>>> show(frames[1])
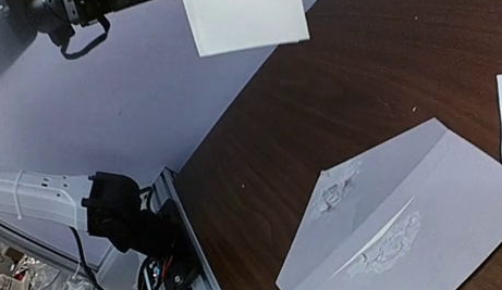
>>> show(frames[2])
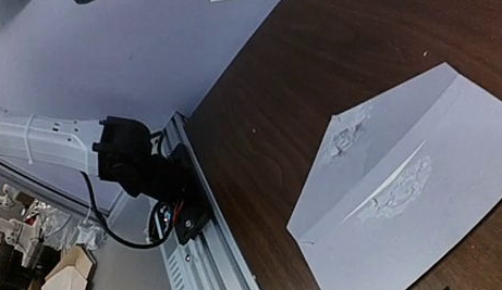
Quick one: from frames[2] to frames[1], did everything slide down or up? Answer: Down
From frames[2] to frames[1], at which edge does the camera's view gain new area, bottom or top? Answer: Top
